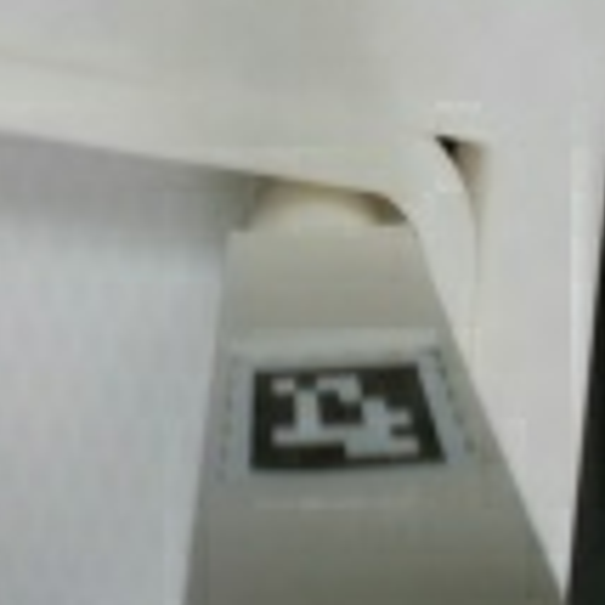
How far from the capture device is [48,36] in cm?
14.5

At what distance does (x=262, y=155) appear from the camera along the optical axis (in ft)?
0.491

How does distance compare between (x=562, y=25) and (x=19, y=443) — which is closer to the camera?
(x=562, y=25)

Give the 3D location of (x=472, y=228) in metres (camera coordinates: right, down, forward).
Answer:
(0.028, -0.007, 0.149)

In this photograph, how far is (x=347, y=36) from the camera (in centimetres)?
14.7

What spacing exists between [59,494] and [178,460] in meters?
0.025

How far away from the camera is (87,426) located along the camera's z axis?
7.25 inches

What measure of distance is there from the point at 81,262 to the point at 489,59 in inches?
3.28

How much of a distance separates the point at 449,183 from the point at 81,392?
0.080 m

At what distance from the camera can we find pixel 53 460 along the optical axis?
18.5 cm

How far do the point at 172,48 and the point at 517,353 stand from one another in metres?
0.066

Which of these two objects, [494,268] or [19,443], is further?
[19,443]

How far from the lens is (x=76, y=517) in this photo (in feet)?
0.614

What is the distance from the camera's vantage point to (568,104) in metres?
0.149

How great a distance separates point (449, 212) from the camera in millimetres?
149

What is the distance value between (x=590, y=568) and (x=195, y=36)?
108mm

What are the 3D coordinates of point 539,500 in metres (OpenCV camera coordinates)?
(0.042, 0.020, 0.158)

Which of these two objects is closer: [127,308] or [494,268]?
[494,268]

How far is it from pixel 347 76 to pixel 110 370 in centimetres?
6.5

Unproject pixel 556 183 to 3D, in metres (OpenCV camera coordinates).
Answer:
(0.043, -0.011, 0.151)

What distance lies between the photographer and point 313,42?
14.7 centimetres
